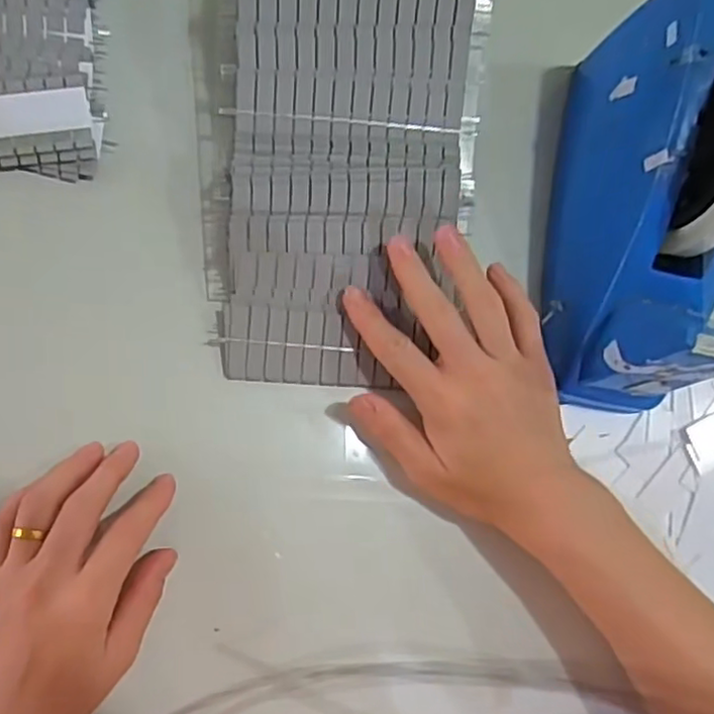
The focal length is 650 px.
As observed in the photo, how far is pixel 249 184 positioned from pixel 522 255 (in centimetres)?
17.5

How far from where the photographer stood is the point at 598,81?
0.420 meters

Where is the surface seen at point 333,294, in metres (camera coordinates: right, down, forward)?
(-0.015, -0.033, 0.376)

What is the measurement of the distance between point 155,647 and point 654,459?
0.317 meters

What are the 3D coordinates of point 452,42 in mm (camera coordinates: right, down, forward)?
(49, -168, 387)

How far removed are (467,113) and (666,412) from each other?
0.217m

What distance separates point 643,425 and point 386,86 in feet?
0.829

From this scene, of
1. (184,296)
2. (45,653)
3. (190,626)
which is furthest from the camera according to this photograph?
(184,296)

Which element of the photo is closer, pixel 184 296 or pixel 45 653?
pixel 45 653

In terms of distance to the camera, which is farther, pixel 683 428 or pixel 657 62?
pixel 683 428

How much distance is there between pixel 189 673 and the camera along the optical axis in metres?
0.325

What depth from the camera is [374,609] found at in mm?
364

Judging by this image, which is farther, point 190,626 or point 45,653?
point 190,626

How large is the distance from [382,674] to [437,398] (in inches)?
6.35

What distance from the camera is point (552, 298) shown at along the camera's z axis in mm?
412

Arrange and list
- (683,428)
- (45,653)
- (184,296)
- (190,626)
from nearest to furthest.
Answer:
(45,653)
(190,626)
(184,296)
(683,428)

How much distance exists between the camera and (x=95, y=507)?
11.95 inches

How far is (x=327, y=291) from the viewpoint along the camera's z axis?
375 millimetres

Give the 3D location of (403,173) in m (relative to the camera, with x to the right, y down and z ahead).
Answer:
(0.023, -0.099, 0.381)

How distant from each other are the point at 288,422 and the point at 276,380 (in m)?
0.025

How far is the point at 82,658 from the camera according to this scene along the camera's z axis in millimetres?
277

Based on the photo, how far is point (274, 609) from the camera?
0.353 metres

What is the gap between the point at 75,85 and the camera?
14.16 inches
